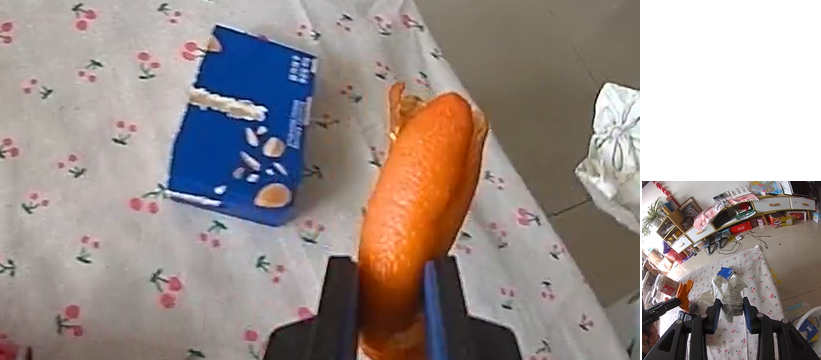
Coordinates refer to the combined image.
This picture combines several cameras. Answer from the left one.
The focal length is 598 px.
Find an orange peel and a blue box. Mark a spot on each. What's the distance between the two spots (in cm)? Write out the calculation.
Orange peel: pixel (420, 186), depth ≈ 12.4 cm
Blue box: pixel (245, 128), depth ≈ 27.0 cm
Offset in the image plane ≈ 7.3 cm
Depth offset = 27.0 − 12.4 = 14.6 cm
Straight-line distance = √(offset in the image plane² + depth offset²) = √(7.3² + 14.6²) = 16.3 cm
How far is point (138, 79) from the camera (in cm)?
28.3
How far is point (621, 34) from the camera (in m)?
1.194
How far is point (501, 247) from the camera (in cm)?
33.2
